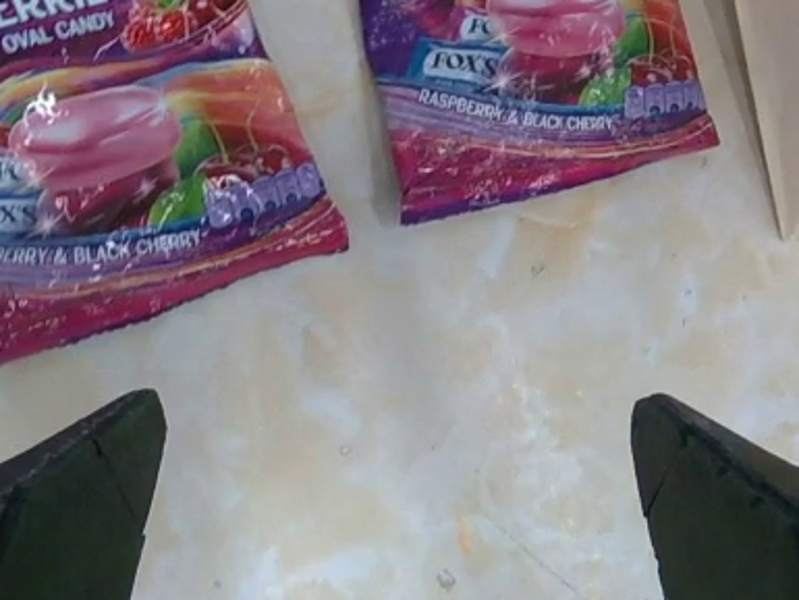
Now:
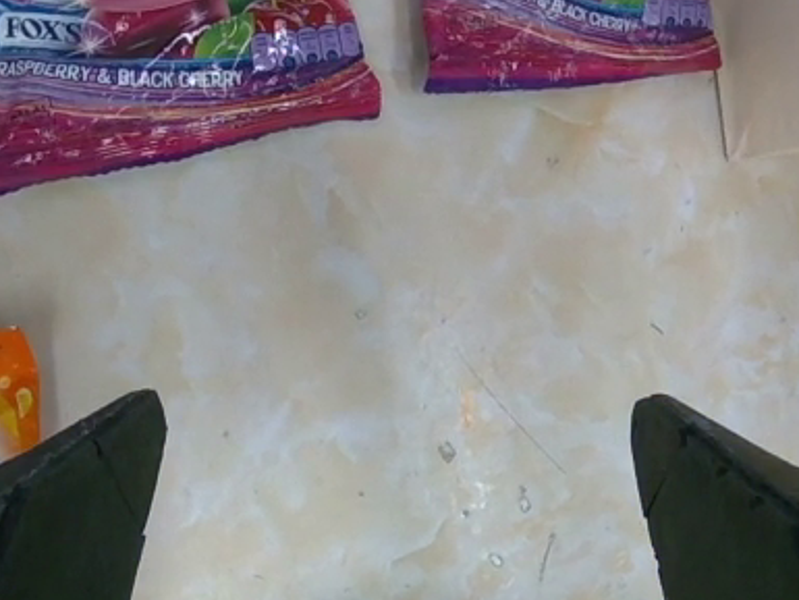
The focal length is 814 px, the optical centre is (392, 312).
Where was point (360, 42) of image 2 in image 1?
[320, 180]
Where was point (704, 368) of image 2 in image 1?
hidden
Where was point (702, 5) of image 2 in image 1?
[690, 87]
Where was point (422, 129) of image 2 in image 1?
[395, 254]
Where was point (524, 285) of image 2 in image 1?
[515, 401]
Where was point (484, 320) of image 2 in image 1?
[476, 442]
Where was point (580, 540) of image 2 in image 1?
out of view
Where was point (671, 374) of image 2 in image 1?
hidden
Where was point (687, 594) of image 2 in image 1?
on the gripper
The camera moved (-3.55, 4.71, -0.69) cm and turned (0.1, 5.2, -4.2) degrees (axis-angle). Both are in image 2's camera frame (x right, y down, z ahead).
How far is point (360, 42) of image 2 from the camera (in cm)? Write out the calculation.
Match in image 1: (320, 180)
Lens distortion: small
With the camera's turn undone = (320, 180) rotated by (-0.1, -5.2, 4.2) degrees = (255, 172)
Parallax in y = 172 - 42 = 130 px
Pixels from centre = 172 - 312 = -140 px
Depth = (focal length × move down - pixels from centre × move ahead) / parallax = (814 × 4.71 - (-140) × (-0.69)) / 130 = (3833.94 - 96.6) / 130 = 3737.34 / 130 = 28.7 cm
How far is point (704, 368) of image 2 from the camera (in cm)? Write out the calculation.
Match in image 1: hidden, so can't triangulate
Estimated depth ≈ 34.3 cm
